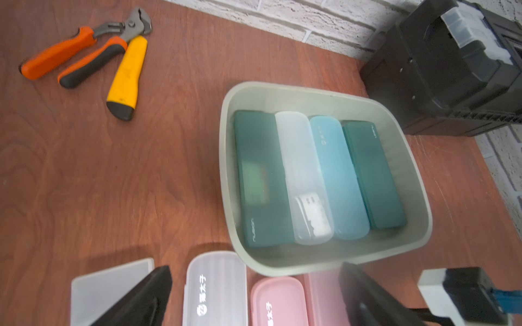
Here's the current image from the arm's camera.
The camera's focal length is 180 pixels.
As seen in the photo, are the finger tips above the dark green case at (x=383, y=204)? No.
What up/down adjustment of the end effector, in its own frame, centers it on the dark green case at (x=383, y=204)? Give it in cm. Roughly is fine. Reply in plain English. The TCP, moving up or down in the gripper frame to center on the dark green case at (x=383, y=204), needs to go 11 cm down.
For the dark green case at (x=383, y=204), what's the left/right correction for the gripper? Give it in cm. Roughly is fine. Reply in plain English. The horizontal offset in the image from the tool tip to the dark green case at (x=383, y=204) is 22 cm right.
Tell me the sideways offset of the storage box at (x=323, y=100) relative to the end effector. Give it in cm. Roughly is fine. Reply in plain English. Relative to the jaws, the side-to-side position of the storage box at (x=323, y=100) is 12 cm right.
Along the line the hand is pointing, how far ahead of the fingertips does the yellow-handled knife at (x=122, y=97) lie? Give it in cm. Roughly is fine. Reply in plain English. In the gripper's forward direction, the gap from the tips to the yellow-handled knife measures 22 cm.
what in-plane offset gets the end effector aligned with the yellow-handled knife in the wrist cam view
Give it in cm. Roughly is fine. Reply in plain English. Aligning the claw with the yellow-handled knife in the gripper's frame takes 20 cm left and 5 cm up.
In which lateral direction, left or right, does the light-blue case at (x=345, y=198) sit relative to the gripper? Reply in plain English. The side of the gripper that the light-blue case at (x=345, y=198) is on is the right.
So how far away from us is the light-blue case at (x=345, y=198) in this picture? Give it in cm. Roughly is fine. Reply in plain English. The distance between the lens and the light-blue case at (x=345, y=198) is 32 cm.
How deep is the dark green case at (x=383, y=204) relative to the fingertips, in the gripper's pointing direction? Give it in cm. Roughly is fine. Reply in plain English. To be level with the dark green case at (x=383, y=204), the gripper must still advance 20 cm.
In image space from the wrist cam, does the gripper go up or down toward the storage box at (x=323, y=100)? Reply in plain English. For pointing at the storage box at (x=323, y=100), the required shift in the wrist image is up.
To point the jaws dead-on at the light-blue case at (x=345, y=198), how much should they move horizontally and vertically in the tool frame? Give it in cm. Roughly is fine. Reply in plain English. To center the light-blue case at (x=345, y=198) on the tool axis, the gripper moves 15 cm right and 10 cm down.
